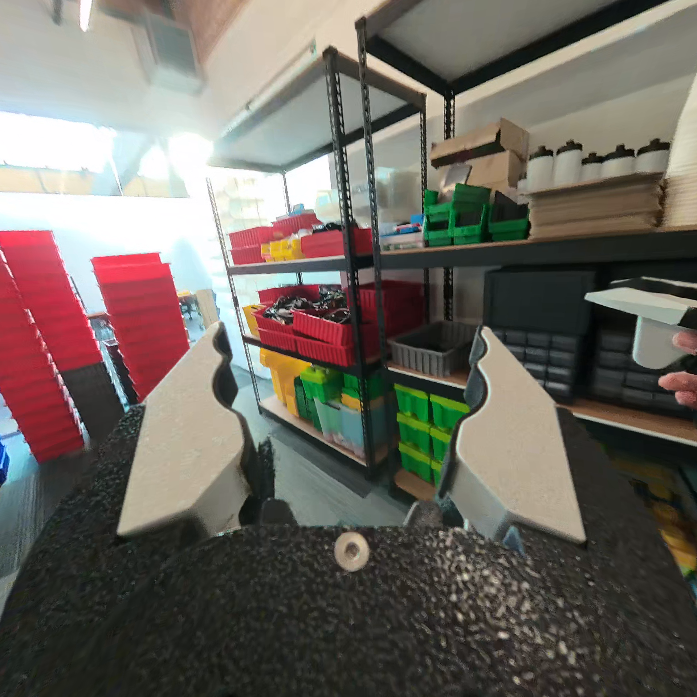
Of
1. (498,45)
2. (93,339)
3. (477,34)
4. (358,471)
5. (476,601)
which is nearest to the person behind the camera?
(476,601)

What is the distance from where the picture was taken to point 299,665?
0.127 ft

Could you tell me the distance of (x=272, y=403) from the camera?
2353mm

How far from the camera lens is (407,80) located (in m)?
1.489

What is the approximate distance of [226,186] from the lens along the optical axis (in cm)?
247.2

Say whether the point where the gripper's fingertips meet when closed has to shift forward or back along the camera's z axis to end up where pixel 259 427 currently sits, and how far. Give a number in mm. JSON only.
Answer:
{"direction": "forward", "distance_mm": 2045}

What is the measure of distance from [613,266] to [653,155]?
1.067 feet

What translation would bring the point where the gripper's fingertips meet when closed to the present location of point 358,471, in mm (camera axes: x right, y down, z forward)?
(54, 713, 1509)

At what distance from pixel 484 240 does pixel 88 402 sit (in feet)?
9.378

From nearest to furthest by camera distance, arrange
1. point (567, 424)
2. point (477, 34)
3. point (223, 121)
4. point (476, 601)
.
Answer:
point (476, 601), point (567, 424), point (477, 34), point (223, 121)

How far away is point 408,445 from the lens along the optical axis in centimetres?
143.1

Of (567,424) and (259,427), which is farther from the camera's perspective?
(259,427)

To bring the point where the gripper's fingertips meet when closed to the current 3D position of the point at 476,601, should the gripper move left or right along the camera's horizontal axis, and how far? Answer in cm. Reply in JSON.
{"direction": "right", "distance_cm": 1.9}

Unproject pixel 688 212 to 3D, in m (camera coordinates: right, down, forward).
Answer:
(0.683, -0.273, 0.588)

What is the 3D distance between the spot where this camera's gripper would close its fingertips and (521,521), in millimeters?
112

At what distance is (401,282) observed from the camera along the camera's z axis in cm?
178.2

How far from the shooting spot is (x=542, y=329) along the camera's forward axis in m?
0.811

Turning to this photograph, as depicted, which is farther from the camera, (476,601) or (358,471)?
(358,471)

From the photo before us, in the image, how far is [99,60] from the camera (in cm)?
243.9

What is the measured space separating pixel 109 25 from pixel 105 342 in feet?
8.667

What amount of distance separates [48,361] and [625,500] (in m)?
2.873

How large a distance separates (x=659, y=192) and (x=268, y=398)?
2.610 metres

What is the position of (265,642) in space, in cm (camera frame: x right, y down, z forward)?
(-1.1, 4.0, 4.0)

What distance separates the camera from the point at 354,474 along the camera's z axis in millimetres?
1637

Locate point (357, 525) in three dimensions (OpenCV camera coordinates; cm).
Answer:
(3.9, 80.7, 133.7)

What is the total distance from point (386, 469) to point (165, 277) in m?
1.926

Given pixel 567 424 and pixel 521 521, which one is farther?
pixel 567 424
